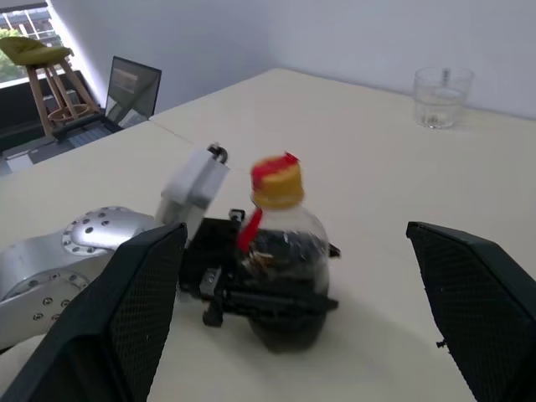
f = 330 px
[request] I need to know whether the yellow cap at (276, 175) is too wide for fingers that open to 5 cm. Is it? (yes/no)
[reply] No
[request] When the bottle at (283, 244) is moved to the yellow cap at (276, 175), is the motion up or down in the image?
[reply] up
